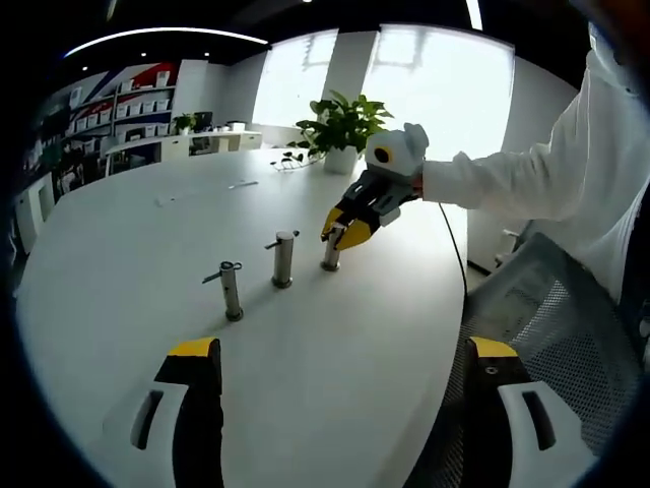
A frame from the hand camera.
relative depth the point at <298, 71> wrt the point at <290, 289>: 235cm.
range the point at <521, 269> to the potted plant at <345, 126>: 78cm.
the point at <290, 289> to the point at <356, 160> dist: 74cm.
